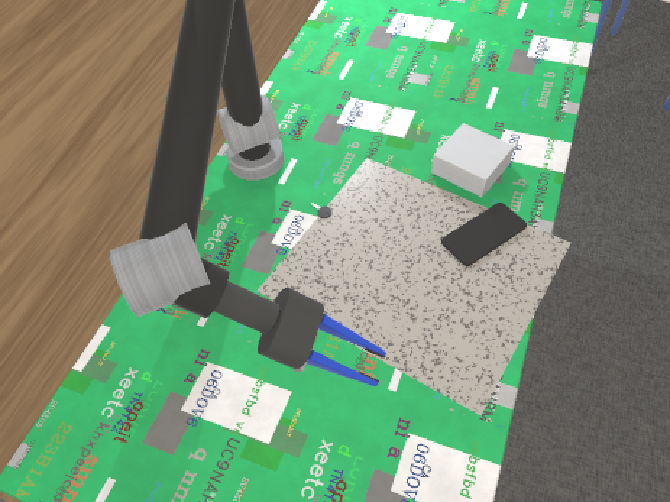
Which one is more distant from the lens: the phone at pixel (484, 233) or point (319, 318)?
1: the phone at pixel (484, 233)
2: point (319, 318)
1
Tell me how far into the scene point (181, 135) sits, measured from the camera.
1: 25.3 centimetres
2: 114.0 centimetres
3: 41.8 centimetres
4: 69.0 centimetres
4
Can you tell how far the box at pixel (472, 159) is from the camera?
1: 105.2 centimetres
2: 56.6 centimetres
3: 16.4 centimetres
4: 30.4 centimetres
1
I want to know how far point (599, 472) is from the camera.
1: 104.8 centimetres
2: 252.6 centimetres
3: 162.7 centimetres
4: 67.5 centimetres
3
Out of point (531, 32) and point (446, 236), which one is the farther away?
1: point (446, 236)
2: point (531, 32)
2
